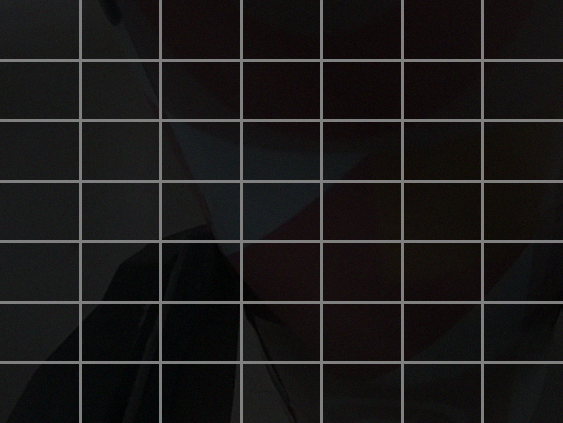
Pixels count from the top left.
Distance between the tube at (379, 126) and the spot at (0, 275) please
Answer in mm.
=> distance from the tube at (379, 126) to the spot at (0, 275) is roughly 155 mm
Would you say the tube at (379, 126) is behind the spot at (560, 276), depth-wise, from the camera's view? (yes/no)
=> no
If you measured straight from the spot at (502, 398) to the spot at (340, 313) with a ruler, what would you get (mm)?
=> Taking depth into account, the spot at (502, 398) and the spot at (340, 313) are 33 mm apart.
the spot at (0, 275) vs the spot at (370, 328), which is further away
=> Comparing how far the spot at (0, 275) and the spot at (370, 328) are from the camera, the farther is the spot at (0, 275).
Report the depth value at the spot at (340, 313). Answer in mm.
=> The spot at (340, 313) is at a depth of 69 mm.
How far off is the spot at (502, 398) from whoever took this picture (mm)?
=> The spot at (502, 398) is at a depth of 84 mm.
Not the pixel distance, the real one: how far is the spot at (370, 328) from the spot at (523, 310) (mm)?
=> Straight-line distance, the spot at (370, 328) to the spot at (523, 310): 20 mm.
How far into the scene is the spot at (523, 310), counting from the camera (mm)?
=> By my estimate, the spot at (523, 310) is 71 mm from the camera.
